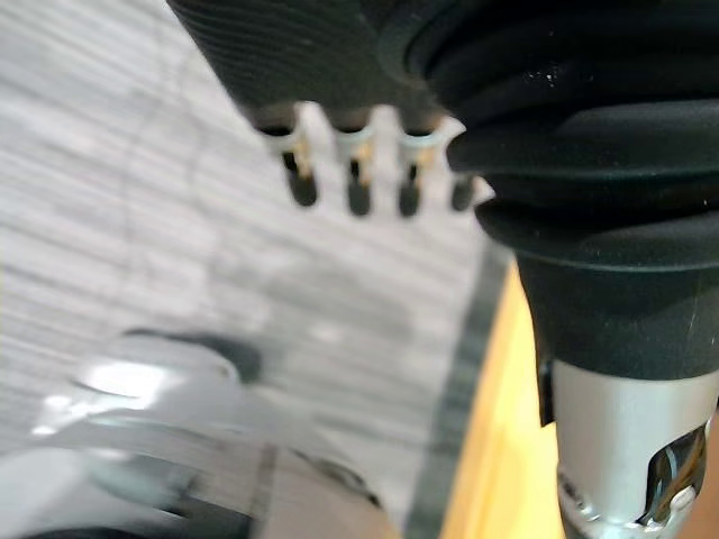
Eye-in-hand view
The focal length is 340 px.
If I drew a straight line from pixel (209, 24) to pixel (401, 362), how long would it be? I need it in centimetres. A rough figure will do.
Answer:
58cm
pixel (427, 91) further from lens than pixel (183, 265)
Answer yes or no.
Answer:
no
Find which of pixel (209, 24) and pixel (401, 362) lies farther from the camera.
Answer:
pixel (401, 362)
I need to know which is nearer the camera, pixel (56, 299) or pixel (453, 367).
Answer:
pixel (56, 299)
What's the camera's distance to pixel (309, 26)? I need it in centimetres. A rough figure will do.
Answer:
8cm
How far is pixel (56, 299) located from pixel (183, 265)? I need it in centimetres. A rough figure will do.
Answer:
16cm
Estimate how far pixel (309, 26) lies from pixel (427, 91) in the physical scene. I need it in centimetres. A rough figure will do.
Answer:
3cm
